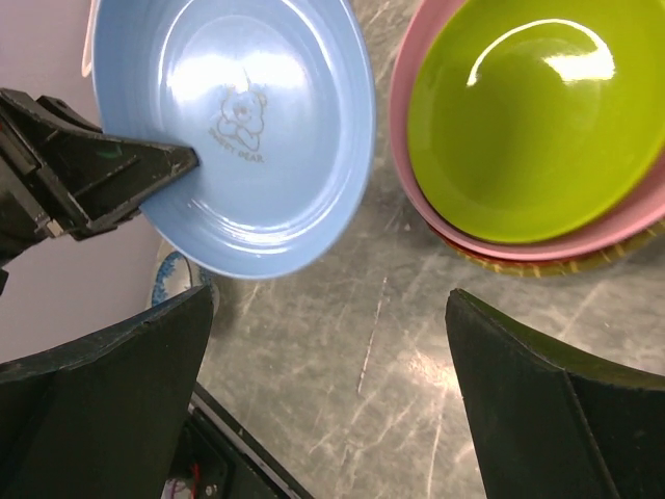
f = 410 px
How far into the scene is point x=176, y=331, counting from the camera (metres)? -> approximately 0.118 m
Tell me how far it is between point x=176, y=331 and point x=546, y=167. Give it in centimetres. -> approximately 20.4 cm
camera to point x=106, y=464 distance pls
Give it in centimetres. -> approximately 8.5 cm
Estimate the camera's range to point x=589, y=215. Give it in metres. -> approximately 0.199 m
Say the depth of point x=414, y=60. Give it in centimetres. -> approximately 28.4 cm
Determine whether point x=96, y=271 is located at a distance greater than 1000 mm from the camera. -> no
